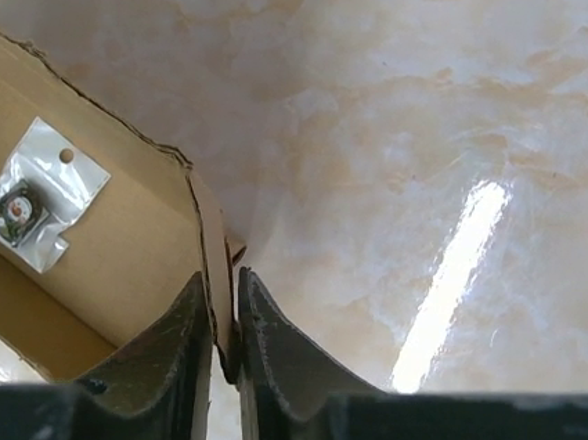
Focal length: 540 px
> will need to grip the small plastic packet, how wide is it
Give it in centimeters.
4.8 centimetres.
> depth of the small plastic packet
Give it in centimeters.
28.2 centimetres.
